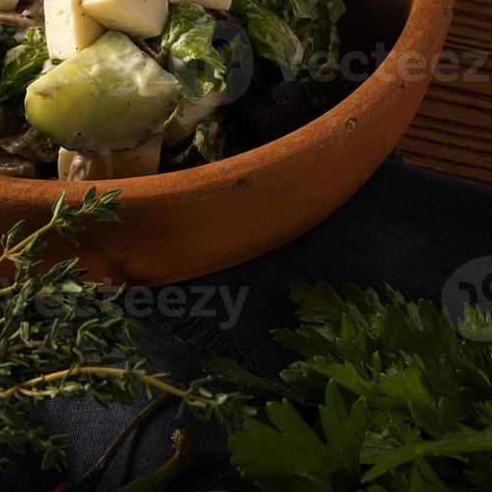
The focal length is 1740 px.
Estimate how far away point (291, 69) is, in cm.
42.0
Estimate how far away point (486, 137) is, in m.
0.469
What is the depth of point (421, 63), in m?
0.403
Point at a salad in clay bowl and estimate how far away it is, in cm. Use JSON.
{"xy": [101, 7], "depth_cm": 39.4}
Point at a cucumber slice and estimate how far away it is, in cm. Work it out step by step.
Position in the image: (104, 98)
Endpoints: (27, 112), (177, 84)
Apparent size = sqrt((177 - 27)**2 + (112 - 84)**2) = 153 px
True size ~ 3.5 cm
Depth = focal length * true size / apparent size = 1740 * 3.5 / 153 = 39.8 cm
